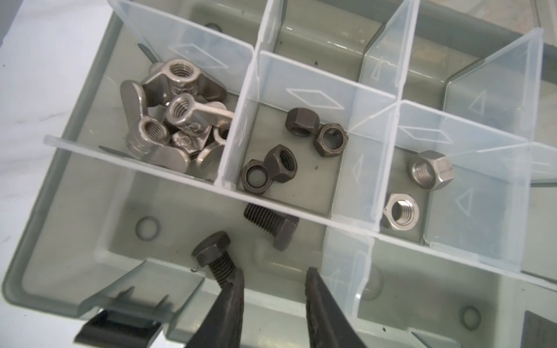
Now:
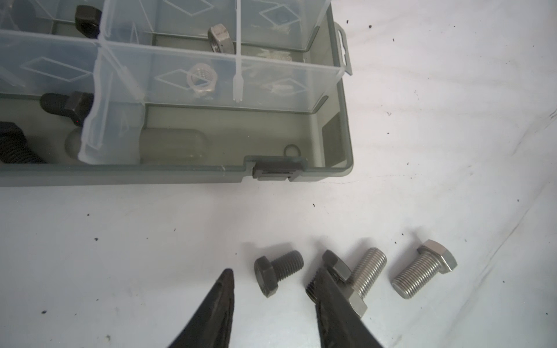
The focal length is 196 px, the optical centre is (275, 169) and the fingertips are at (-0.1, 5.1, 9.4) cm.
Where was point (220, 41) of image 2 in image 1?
[441, 181]
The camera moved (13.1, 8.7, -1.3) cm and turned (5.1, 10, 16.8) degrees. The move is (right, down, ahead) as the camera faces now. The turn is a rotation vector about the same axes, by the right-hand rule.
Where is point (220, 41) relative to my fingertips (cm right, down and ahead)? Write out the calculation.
In image 1: (441, 181)
Lens distortion: small
Corrected for the turn = (441, 181) rotated by (-5.1, -10, -16.8) degrees = (389, 158)
Parallax in x = 389 - 220 = 169 px
Pixels from centre = 389 - 275 = 114 px
Depth = (focal length × move right - pixels from centre × move ahead) / parallax = (196 × 13.1 - 114 × (-1.3)) / 169 = (2567.6 - (-148.2)) / 169 = 2715.8 / 169 = 16.1 cm
Right of the camera ≈ -4.6 cm
Down from the camera ≈ -9.9 cm
Offset = (right, down, depth) - fingertips = (-4.6, -9.9, 16.1) - (-0.1, 5.1, 9.4) = (-4.5, -15.0, 6.7) cm
Between the fingers? no
